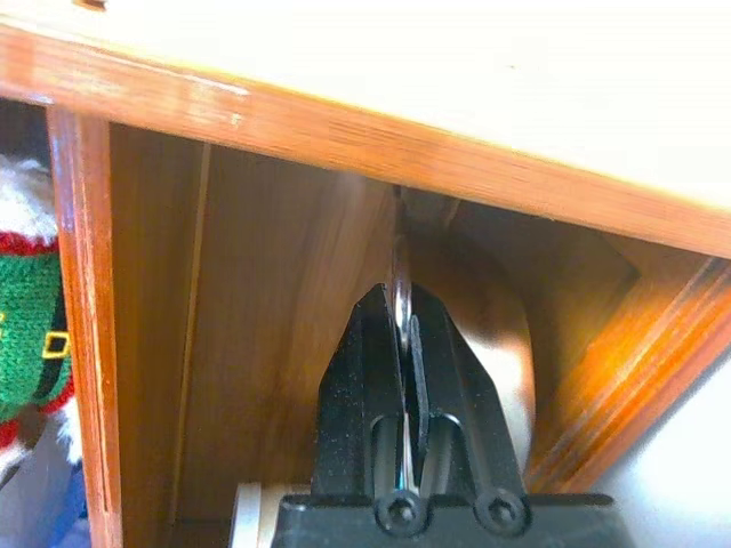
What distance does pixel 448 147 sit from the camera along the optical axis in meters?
0.08

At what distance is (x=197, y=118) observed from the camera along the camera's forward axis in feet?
0.24

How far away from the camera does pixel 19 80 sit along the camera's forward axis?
0.07m

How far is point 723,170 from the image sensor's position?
0.382 feet

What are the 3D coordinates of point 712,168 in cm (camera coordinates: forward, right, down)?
(11.6, 9.2, -2.7)

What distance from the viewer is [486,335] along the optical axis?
122 millimetres

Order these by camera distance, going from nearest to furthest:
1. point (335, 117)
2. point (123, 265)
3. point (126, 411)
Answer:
point (335, 117) → point (123, 265) → point (126, 411)

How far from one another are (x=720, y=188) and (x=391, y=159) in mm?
82

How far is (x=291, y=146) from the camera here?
0.251ft

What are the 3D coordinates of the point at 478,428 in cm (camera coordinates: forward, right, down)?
(7.0, 1.8, 2.4)

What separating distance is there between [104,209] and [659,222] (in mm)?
122

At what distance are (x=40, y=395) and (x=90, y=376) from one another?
0.194 ft

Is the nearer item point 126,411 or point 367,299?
point 367,299

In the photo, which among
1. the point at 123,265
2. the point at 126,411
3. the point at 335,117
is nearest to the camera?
the point at 335,117

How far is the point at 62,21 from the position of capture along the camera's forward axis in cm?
6.6

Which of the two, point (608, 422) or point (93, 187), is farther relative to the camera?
point (608, 422)

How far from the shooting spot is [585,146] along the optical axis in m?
0.10

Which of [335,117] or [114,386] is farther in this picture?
[114,386]

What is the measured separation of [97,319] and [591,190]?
121 millimetres

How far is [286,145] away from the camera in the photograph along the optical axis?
0.250 feet

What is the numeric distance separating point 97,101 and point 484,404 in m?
0.08

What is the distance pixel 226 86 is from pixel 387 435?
0.199 ft

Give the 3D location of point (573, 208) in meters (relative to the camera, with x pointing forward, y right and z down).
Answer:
(0.090, 0.043, -0.013)
